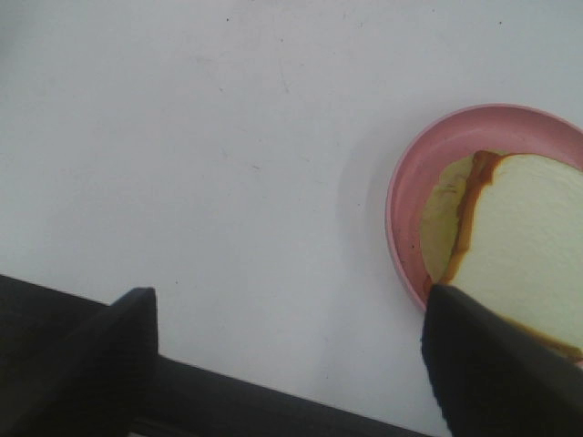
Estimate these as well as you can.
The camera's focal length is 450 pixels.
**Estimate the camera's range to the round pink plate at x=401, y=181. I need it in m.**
0.373 metres

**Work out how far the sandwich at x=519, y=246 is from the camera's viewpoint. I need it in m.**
0.324 metres

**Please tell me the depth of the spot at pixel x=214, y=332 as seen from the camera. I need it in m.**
0.346 metres

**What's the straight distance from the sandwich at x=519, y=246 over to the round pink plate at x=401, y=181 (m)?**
0.099 metres

